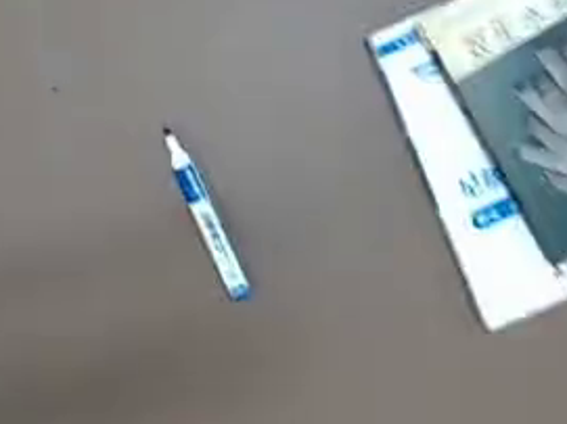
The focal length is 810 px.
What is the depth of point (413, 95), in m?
0.592
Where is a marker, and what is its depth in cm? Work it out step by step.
Position in the image: (185, 174)
Opposite edges: (165, 127), (242, 297)
Apparent size = √((242 − 165)² + (297 − 127)²) = 187 px
Real size ≈ 13.7 cm
Distance from the camera = focal length × real size / apparent size = 810 × 13.7 / 187 = 59.3 cm
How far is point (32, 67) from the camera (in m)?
0.586
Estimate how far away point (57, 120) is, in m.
0.591
